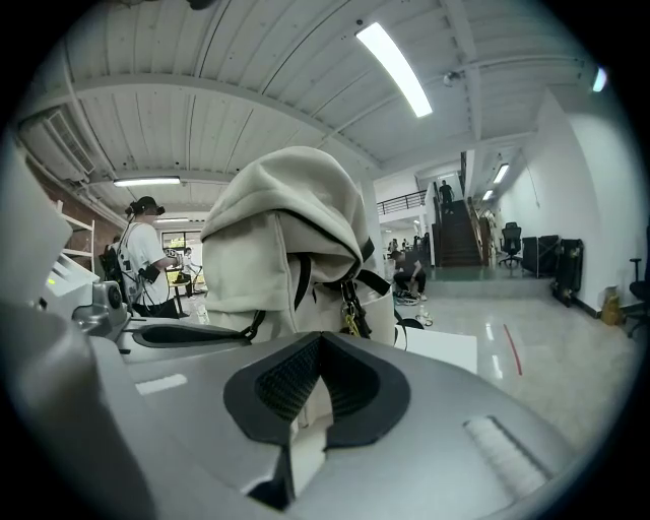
Q: What's the camera depth reading for the spot near (x=351, y=323) (meters)? Number only.
A: 0.18
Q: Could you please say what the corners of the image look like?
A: The corners are black, as the view is a rounded, wide-angle one.
Q: Camera-to-surface at (x=437, y=219) range (meters)? Number only.
A: 3.60
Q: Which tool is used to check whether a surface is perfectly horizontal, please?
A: A spirit level.
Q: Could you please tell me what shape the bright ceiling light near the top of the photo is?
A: It is a long, narrow rectangle.
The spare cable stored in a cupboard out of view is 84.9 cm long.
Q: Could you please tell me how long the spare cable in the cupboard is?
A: The spare cable is 84.9 cm long.
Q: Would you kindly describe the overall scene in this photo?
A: A pale fabric bag with dark straps sits just beyond the gripper in a large indoor space with a white ceiling. A person in a white top and dark cap stands to the left, and another person is sitting farther back. A staircase, some dark chairs and a shiny pale floor can be seen on the right side.
